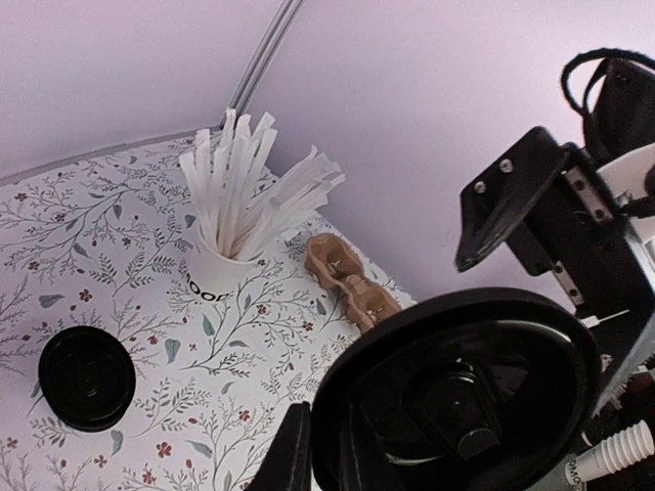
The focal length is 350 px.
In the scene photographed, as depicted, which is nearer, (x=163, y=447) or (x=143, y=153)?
(x=163, y=447)

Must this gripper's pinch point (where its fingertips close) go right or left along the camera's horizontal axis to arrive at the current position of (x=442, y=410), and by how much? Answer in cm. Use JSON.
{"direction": "right", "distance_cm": 3.6}

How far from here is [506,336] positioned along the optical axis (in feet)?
0.257

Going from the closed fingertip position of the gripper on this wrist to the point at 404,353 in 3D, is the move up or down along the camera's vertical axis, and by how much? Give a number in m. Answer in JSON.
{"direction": "up", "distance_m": 0.025}

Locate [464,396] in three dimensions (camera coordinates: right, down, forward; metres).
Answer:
(0.042, 0.047, 0.092)

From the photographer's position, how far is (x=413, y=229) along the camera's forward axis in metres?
0.717

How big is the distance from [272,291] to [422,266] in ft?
1.187

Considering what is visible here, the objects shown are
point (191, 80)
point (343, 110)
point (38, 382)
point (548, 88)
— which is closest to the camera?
point (38, 382)

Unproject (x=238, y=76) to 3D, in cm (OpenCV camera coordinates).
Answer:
(-19.5, -37.5, 72.1)

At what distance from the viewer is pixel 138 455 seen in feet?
0.874

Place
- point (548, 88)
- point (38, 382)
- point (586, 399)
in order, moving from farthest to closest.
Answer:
1. point (548, 88)
2. point (38, 382)
3. point (586, 399)

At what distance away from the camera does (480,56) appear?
0.536m

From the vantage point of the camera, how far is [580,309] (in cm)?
17.0

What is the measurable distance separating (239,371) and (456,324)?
0.379 metres

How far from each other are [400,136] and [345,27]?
258 mm

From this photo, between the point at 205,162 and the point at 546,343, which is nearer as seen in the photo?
the point at 546,343

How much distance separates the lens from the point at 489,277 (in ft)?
2.257

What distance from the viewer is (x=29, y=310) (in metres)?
0.289

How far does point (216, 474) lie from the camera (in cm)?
29.6

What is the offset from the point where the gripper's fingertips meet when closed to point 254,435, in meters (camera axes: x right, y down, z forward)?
(-0.080, 0.170, 0.258)

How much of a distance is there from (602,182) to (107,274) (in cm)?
49.0

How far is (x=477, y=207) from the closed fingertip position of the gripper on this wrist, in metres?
0.126

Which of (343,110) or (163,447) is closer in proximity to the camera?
(163,447)

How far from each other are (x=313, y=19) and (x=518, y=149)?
67.2 cm

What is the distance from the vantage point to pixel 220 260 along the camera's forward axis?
0.371 metres

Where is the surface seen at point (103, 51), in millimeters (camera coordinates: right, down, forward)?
(-327, -281, 394)

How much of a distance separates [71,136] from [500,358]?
625 millimetres
